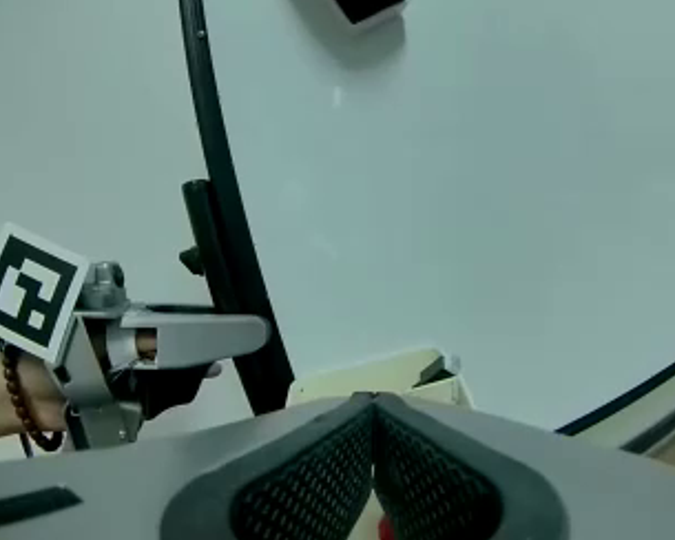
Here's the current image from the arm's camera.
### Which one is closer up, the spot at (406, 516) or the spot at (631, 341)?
the spot at (406, 516)

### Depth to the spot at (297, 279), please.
around 257 mm

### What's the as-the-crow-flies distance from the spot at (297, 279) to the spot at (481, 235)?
around 151 mm

